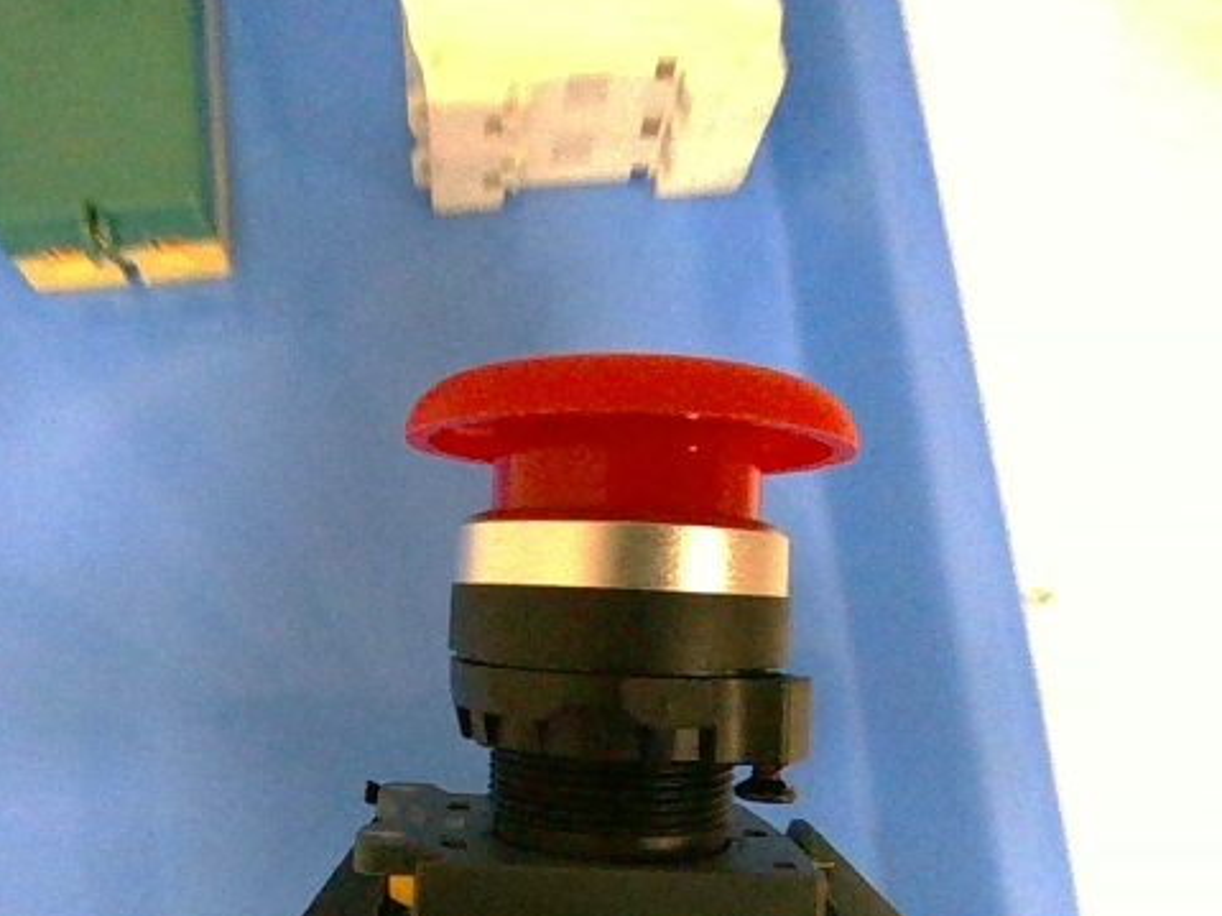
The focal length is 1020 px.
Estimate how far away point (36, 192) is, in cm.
19.8
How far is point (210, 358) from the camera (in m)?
0.220
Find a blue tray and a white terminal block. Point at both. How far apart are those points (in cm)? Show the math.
Blue tray: pixel (59, 588), depth ≈ 20.8 cm
White terminal block: pixel (547, 77), depth ≈ 20.1 cm
Gap in the image plane ≈ 14.2 cm
Depth gap = 20.8 - 20.1 = 0.7 cm
Distance = √(gap in the image plane² + depth gap²) = √(14.2² + 0.7²) = 14.2 cm
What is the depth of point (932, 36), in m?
0.252
